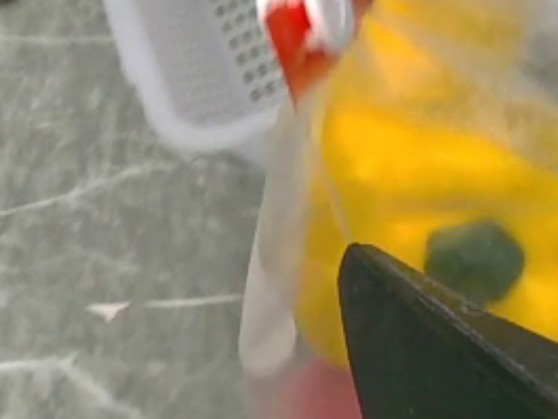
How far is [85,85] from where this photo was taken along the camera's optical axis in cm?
56.4

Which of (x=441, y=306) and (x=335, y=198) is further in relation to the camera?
(x=335, y=198)

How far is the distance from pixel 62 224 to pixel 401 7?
371mm

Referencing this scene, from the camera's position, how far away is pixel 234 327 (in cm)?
45.2

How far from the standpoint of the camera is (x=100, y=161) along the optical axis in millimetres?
529

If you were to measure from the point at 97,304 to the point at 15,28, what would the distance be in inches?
10.12

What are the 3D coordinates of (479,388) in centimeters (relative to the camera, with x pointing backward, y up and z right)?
(-9.6, -1.9, 2.1)

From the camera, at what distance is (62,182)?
0.530m

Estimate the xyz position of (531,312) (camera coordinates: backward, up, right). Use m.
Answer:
(-0.190, -0.022, 0.053)

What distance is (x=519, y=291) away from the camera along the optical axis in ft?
0.623

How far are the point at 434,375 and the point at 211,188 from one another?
39.4cm

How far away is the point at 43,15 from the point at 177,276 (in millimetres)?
263

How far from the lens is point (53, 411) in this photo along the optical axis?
0.454 meters

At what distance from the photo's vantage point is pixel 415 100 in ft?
0.601

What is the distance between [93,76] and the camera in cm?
56.7

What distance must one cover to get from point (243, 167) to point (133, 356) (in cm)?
12.9

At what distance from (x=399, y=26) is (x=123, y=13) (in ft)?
0.936

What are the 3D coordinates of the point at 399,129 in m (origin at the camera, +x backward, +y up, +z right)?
(-0.182, 0.017, 0.025)

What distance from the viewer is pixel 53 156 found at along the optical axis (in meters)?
0.541
